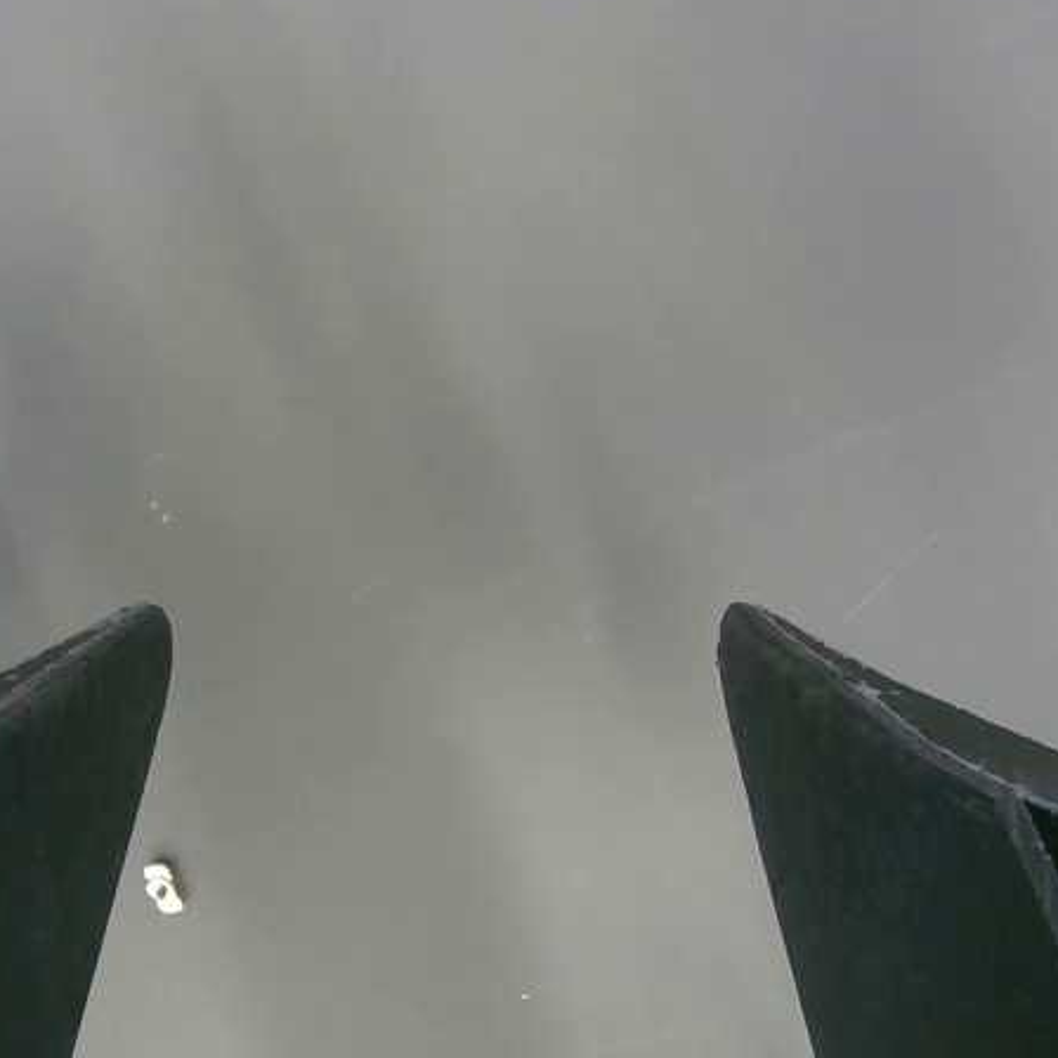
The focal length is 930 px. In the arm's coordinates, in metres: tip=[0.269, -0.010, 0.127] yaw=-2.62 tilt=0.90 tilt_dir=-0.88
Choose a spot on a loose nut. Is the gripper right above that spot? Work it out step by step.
Loose nut: at (161, 889)
Going straight down, the gripper lands at: (530, 574)
Gap right in the image ≈ -0.115 m
Gap up in the image ≈ -0.101 m
Image right, in the arm's axes = (cos(yaw), sin(yaw)) = (cos(-2.62), sin(-2.62)) = (-0.867, -0.498)
Image up, in the arm's axes = (-sin(yaw), cos(yaw)) = (0.498, -0.867)
Move = gap right × image right + gap up × image up = -0.115 × (-0.867, -0.498) + (-0.101) × (0.498, -0.867) = (0.049, 0.145) m
Target = tip + move = (0.269, -0.010) + (0.049, 0.145) = (0.318, 0.135) m
Distance to move = √(0.049² + 0.145²) = 0.153 m
Lined up (within 0.02 m)? 0.153 ≥ 0.02, so no
